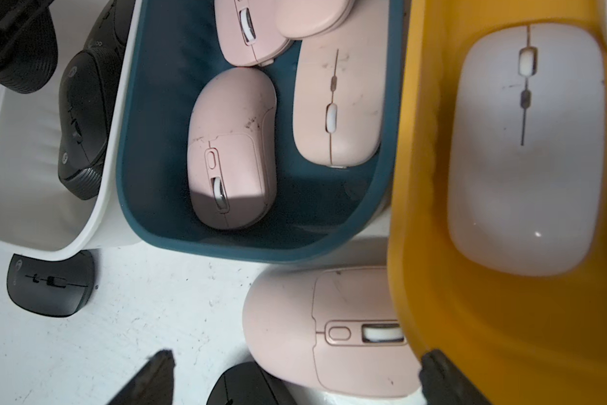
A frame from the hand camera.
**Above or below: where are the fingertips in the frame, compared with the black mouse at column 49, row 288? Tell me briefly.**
In the frame, the fingertips are below the black mouse at column 49, row 288.

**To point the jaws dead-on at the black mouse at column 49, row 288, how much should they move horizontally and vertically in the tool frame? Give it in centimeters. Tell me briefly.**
It's 20.9 cm left and 10.9 cm down.

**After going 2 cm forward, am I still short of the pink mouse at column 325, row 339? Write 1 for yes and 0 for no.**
1

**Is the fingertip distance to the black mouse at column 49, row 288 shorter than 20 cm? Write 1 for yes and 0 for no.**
0

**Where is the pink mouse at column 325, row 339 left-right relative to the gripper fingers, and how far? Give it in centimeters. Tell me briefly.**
Roughly 1.2 cm right.

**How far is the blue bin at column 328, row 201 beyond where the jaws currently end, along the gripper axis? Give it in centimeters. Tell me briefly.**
11.2 cm forward.

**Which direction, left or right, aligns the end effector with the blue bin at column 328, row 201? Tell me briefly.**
Right for the blue bin at column 328, row 201.

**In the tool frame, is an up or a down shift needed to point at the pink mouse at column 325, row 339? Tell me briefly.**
Go down.

